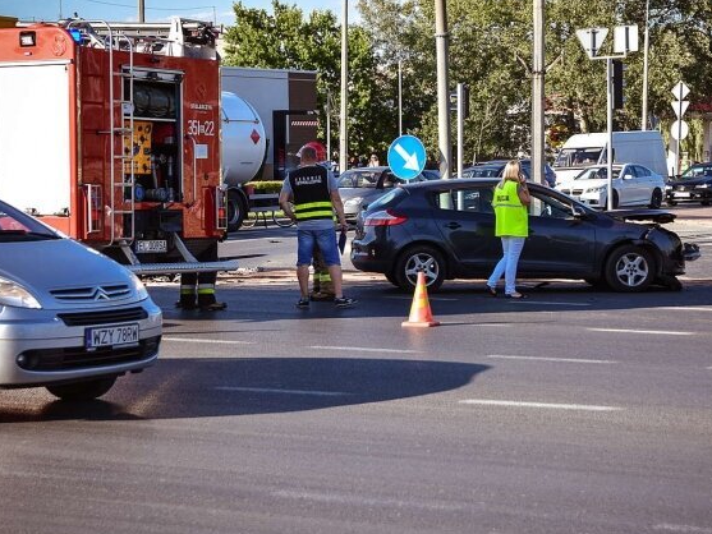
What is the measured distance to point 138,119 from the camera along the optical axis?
15695mm

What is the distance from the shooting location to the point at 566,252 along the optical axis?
1876 centimetres

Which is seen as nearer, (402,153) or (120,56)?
(120,56)

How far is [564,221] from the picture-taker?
61.7 ft

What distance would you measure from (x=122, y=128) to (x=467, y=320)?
4.27 meters

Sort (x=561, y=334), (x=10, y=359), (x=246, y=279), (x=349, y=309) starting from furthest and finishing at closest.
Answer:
(x=246, y=279), (x=349, y=309), (x=561, y=334), (x=10, y=359)

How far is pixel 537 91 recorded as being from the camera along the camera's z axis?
78.6 ft

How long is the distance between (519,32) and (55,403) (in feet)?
231

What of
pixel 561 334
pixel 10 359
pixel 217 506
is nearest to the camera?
pixel 217 506

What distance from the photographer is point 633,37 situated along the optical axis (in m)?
28.2

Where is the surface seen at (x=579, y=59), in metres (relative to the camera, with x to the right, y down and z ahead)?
(11.18, -10.38, 71.21)

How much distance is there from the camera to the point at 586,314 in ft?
53.5

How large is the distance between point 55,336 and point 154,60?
7257 millimetres

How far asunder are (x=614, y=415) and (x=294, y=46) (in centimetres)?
6997

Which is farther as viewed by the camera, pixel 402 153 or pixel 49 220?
pixel 402 153

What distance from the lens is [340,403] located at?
9.98 meters

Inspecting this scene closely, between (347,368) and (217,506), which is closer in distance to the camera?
(217,506)

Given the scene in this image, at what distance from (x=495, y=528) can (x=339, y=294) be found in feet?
36.0

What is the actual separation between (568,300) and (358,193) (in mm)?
18637

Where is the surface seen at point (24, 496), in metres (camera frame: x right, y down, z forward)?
(-1.64, 1.14, 7.10)

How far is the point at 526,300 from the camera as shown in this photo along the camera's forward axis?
18.1 metres

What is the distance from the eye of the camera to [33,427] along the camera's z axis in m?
9.12

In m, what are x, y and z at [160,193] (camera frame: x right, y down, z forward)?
(-2.20, -0.83, 16.15)
